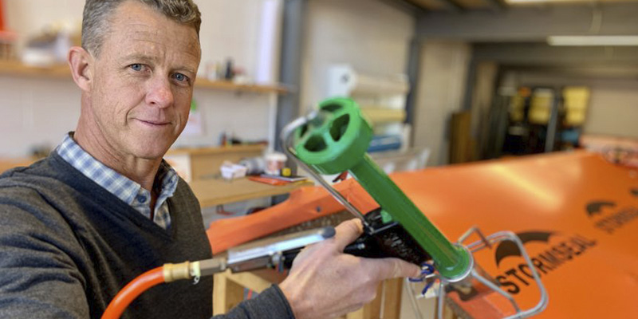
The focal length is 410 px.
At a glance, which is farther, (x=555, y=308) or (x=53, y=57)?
(x=53, y=57)

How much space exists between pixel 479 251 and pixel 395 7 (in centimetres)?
466

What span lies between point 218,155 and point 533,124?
9.59m

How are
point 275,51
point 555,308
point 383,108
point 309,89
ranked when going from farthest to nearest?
1. point 383,108
2. point 309,89
3. point 275,51
4. point 555,308

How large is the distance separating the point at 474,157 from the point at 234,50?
21.6 feet

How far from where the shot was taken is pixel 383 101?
5059mm

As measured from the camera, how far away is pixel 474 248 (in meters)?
1.01

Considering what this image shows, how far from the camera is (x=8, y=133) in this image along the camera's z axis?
1.78 metres

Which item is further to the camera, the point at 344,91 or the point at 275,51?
the point at 344,91

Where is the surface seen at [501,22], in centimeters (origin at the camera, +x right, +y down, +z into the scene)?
(222, -167, 500)

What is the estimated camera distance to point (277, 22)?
3.25 meters

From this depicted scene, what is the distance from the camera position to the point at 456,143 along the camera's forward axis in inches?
283

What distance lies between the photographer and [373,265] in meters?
0.55

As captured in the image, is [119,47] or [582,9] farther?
[582,9]

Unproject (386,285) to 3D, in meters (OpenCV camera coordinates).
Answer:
(0.13, 0.24, 0.79)

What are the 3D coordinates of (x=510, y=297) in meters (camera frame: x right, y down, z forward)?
(0.36, 0.26, 0.77)

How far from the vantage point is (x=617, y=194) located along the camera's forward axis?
79.4 inches

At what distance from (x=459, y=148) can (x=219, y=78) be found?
18.1ft

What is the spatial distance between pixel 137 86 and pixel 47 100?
1.08 m

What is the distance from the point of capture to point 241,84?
2.81 m

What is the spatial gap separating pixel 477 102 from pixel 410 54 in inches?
139

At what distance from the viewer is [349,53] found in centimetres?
450

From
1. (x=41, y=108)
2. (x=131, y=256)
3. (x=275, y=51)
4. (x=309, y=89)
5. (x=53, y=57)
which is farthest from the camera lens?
(x=309, y=89)
